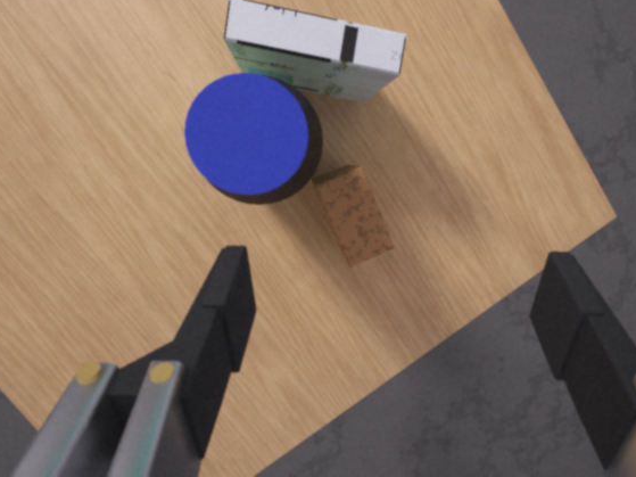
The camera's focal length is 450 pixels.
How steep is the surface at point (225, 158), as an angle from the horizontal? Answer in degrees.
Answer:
About 0°
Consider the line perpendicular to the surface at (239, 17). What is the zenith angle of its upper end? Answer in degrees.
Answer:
About 0°
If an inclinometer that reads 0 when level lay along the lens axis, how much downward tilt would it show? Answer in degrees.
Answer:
About 79°
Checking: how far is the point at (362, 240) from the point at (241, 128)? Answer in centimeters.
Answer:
About 9.9 cm
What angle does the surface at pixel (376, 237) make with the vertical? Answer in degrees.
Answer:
About 90°
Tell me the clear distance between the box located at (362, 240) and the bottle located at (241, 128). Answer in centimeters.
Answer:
About 0.6 cm
